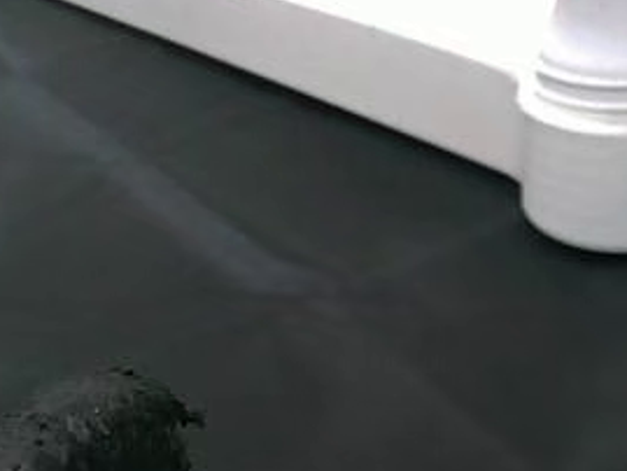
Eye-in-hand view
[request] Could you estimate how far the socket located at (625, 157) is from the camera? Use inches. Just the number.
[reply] 8.3
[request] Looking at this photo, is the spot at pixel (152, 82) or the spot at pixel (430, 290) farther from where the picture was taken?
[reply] spot at pixel (152, 82)
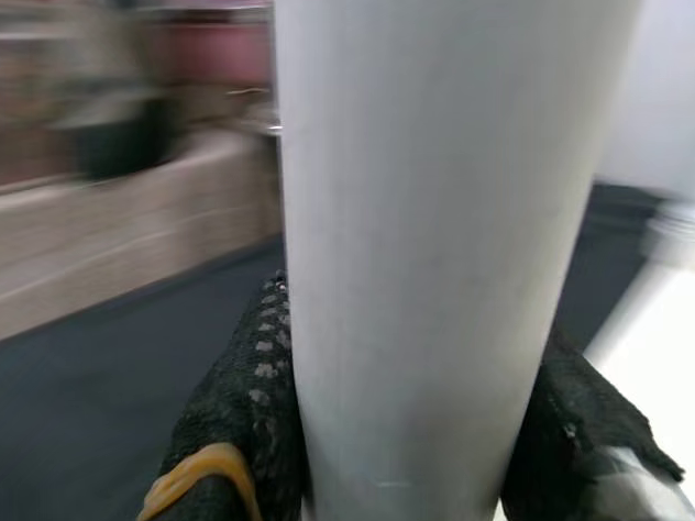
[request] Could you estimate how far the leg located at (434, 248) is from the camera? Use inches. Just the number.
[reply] 2.2
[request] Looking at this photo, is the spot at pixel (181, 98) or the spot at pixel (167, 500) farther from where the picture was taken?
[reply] spot at pixel (181, 98)
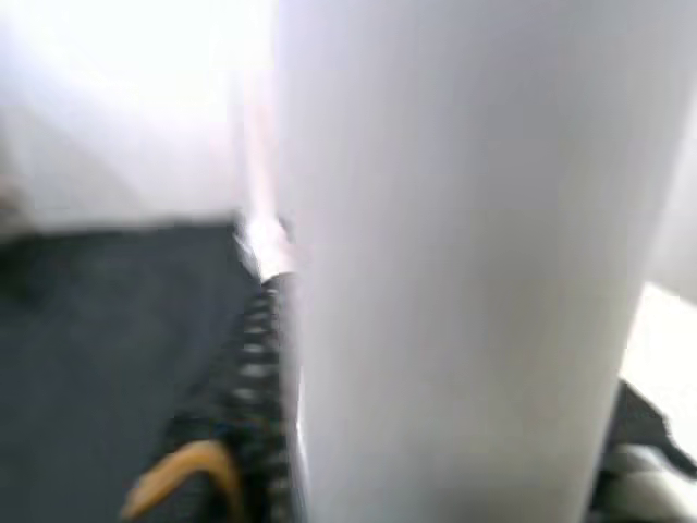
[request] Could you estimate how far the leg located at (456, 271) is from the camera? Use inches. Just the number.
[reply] 2.1
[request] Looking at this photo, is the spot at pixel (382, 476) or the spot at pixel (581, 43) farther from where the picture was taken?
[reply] spot at pixel (382, 476)
